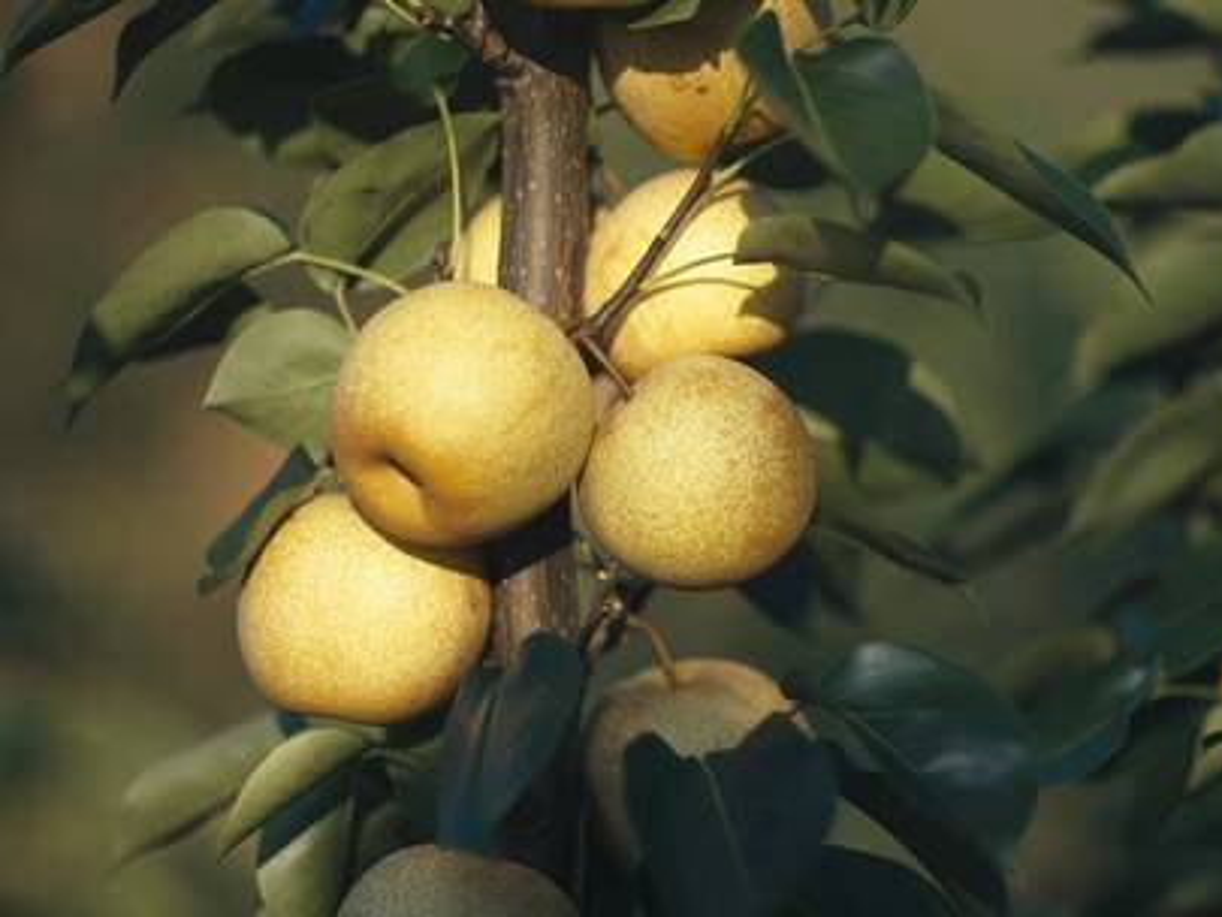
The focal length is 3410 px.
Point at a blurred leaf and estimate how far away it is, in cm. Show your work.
Location: (936, 737)
Edges: (843, 662), (1030, 812)
Size in the image = sqrt((1030 - 843)^2 + (812 - 662)^2) = 240 px
Real size: about 7.7 cm
Depth = focal length * real size / size in the image = 3410 * 7.7 / 240 = 109.4 cm
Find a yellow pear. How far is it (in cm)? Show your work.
Location: (460, 414)
Edges: (357, 508), (553, 327)
Size in the image = sqrt((553 - 357)^2 + (508 - 327)^2) = 267 px
Real size: about 8.4 cm
Depth = focal length * real size / size in the image = 3410 * 8.4 / 267 = 107.3 cm
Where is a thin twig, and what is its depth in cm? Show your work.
Location: (668, 230)
Edges: (595, 339), (752, 88)
Size in the image = sqrt((752 - 595)^2 + (339 - 88)^2) = 296 px
Real size: about 9.9 cm
Depth = focal length * real size / size in the image = 3410 * 9.9 / 296 = 114.1 cm
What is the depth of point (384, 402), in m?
1.075
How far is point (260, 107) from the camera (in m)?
1.284
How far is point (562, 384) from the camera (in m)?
1.082
